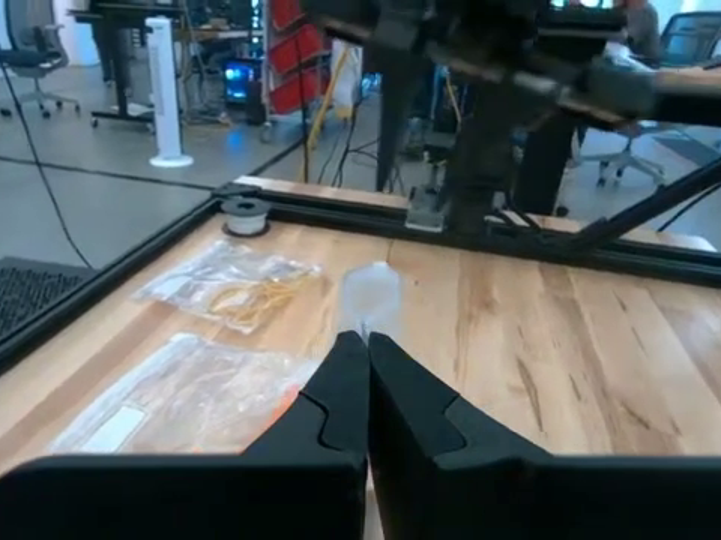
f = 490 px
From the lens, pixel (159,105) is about 332.5 cm away.
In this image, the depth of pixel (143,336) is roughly 43.9 cm.
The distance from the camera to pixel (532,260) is 66.5 cm.
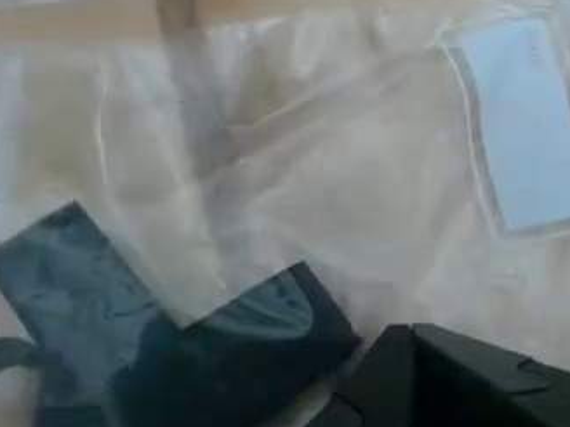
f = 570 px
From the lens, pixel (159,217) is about 12.1 cm away.
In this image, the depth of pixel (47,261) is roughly 11.8 cm.
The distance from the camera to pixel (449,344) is 8.3 cm.
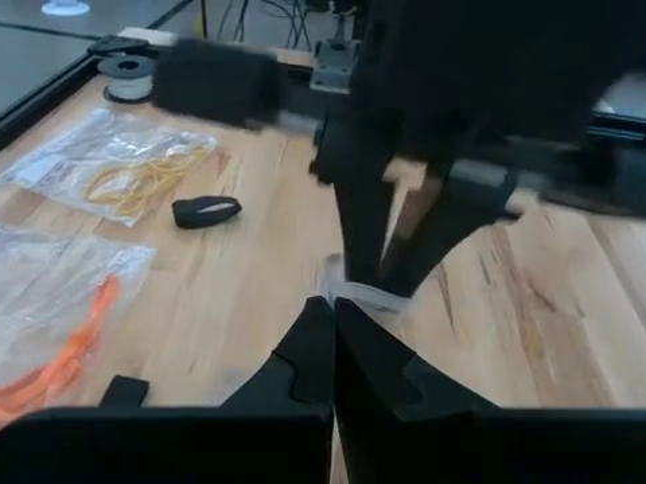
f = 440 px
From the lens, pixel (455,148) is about 14.4 cm away.
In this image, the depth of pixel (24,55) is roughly 233.9 cm.
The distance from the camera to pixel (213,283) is 32.1 cm.
